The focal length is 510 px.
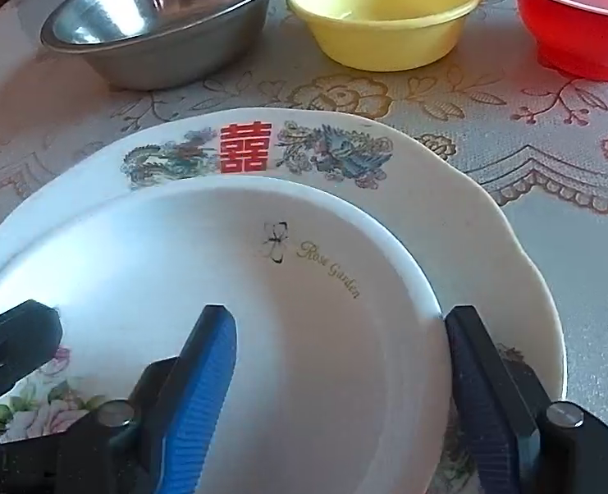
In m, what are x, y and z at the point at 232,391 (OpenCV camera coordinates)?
(-0.022, 0.044, 0.149)

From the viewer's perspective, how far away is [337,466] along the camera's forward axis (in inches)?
4.91

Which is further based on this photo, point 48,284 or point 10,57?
point 10,57

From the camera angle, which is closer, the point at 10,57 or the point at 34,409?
the point at 34,409

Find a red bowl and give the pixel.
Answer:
[599, 8]

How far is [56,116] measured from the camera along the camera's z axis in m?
0.303

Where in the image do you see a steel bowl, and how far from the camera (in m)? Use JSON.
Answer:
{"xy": [168, 12], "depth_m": 0.334}

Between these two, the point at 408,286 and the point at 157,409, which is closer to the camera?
the point at 157,409

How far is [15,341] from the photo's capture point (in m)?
0.121

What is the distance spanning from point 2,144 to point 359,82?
0.240 m

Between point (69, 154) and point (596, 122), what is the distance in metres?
0.291

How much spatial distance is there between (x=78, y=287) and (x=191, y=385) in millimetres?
97

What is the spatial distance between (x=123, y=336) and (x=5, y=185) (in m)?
0.166

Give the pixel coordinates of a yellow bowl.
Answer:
[386,8]

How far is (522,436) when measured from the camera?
0.242 feet

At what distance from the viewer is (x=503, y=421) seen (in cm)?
7.9

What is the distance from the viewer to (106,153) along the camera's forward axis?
195 millimetres

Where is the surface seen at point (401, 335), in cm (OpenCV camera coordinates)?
(2.4, 2.3, 12.5)

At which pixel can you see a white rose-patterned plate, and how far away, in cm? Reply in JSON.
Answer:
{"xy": [283, 316], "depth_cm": 15.5}

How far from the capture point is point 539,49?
259 millimetres

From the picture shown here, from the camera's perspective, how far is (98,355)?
0.529ft
